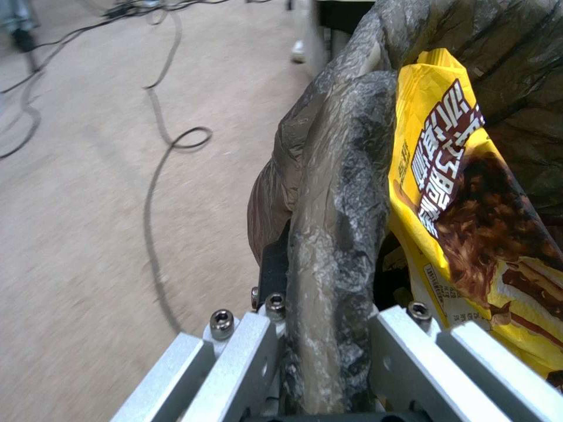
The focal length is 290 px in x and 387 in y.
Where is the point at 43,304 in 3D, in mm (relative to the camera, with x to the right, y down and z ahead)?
(-527, 149, 626)

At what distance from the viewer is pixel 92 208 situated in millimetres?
783

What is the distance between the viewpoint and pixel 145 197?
79.2cm

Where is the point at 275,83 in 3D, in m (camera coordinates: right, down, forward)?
(-0.017, -0.378, 1.080)

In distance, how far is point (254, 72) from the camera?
1.139 metres

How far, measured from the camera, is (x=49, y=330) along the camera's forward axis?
0.592m

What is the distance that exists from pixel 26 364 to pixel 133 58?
1.078 m

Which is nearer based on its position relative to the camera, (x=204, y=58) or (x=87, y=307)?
(x=87, y=307)

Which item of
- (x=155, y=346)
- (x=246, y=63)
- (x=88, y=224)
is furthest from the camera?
(x=246, y=63)

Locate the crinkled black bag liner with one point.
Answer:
(336, 235)

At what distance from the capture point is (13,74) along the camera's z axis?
1.285 metres

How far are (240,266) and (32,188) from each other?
0.705 metres

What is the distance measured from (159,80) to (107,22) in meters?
0.749

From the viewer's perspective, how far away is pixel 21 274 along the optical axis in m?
0.674

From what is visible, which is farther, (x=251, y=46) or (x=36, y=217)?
(x=251, y=46)

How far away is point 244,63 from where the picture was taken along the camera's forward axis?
119.0 cm

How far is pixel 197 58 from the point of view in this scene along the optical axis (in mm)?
1250

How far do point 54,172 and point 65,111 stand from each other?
30.5 centimetres
